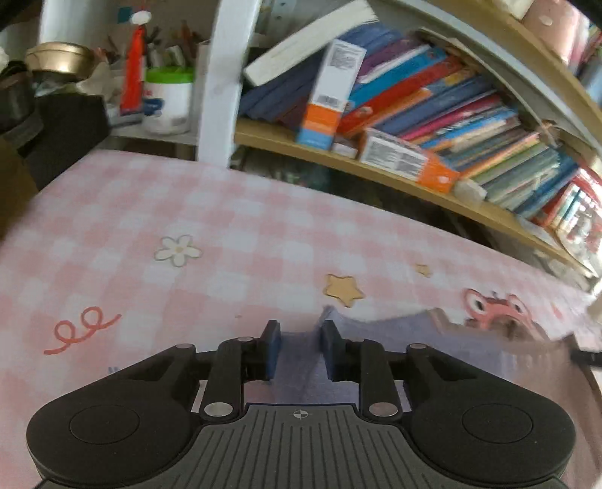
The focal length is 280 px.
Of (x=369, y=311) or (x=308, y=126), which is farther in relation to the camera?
(x=308, y=126)

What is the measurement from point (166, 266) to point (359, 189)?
369 mm

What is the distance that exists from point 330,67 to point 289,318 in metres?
0.272

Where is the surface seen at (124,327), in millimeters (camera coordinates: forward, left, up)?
(153, 115, -44)

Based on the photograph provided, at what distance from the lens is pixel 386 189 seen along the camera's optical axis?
1.750ft

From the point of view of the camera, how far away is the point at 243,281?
8.26 inches

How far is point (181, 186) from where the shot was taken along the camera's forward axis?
27.8 centimetres

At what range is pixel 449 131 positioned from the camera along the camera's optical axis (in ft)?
1.146

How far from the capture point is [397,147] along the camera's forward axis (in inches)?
12.96

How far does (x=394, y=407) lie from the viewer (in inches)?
2.37

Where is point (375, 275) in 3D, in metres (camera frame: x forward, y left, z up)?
(0.255, -0.068, -0.015)

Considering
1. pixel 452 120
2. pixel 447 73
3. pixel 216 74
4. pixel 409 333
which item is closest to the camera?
pixel 409 333

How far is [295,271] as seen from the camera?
0.762 feet

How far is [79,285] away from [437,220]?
0.607m

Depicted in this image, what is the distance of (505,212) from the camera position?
42.3 cm

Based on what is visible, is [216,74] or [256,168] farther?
[256,168]

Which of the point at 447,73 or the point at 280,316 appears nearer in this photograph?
the point at 280,316

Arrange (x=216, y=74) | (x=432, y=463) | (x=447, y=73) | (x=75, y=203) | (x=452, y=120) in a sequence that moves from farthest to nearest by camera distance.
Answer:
(x=452, y=120), (x=447, y=73), (x=216, y=74), (x=75, y=203), (x=432, y=463)

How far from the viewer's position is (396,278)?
260 mm

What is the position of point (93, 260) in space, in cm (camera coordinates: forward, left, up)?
(18.0, 16.6, -0.1)

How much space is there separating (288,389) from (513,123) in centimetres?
51.1

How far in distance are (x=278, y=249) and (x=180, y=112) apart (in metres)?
0.272
